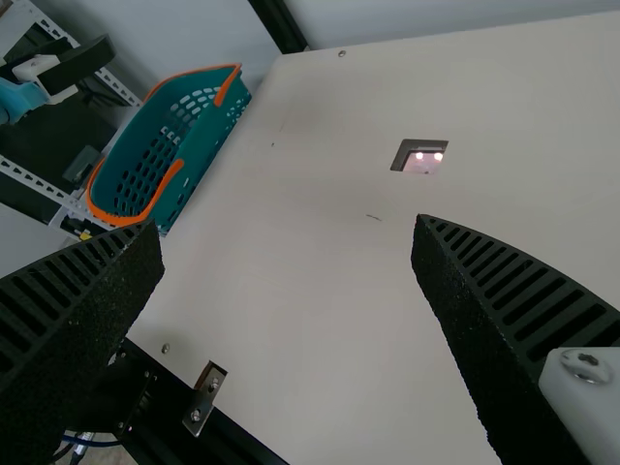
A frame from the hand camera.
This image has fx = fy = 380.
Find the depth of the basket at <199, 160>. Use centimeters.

68.7 cm from the camera.

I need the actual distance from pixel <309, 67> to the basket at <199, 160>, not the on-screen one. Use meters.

Roughly 0.265 m.

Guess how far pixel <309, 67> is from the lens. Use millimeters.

It's 700 mm away.

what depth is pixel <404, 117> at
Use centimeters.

Estimated at 52.4 cm.

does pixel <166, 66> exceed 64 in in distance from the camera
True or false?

False

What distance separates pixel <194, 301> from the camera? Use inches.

21.9 in or so.

